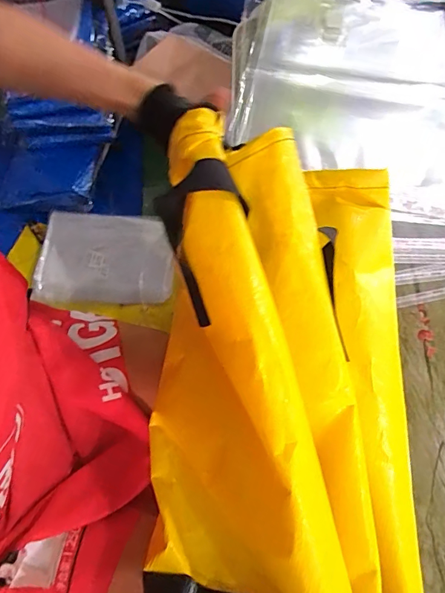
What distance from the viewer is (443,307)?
0.473 m

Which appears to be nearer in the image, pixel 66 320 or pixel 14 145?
pixel 66 320

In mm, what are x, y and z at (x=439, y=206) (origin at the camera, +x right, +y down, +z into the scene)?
(281, -117, 534)

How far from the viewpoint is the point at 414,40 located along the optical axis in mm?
686

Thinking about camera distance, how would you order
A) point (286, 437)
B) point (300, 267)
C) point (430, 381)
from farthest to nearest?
point (430, 381), point (300, 267), point (286, 437)

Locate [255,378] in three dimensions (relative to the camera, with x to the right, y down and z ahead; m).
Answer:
(0.023, 0.058, 0.289)

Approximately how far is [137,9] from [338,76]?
3.141 feet

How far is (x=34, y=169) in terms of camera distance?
1.140m

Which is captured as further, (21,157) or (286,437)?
(21,157)

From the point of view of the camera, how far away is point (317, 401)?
317mm

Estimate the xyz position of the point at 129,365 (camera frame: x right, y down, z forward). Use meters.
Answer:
(-0.106, 0.079, 0.471)

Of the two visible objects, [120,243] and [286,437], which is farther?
[120,243]

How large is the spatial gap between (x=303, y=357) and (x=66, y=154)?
1053 mm

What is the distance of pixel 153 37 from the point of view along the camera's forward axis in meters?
1.259

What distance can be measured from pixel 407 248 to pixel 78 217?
32.68 inches

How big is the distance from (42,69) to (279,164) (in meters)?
0.287

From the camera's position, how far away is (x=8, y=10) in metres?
0.389

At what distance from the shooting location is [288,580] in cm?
28.1

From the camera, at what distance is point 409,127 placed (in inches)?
23.04

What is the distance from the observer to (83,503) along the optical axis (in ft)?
1.371

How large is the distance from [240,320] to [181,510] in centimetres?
20.0

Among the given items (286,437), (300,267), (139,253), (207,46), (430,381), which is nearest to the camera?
(286,437)

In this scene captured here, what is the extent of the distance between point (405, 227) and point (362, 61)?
1.073 feet
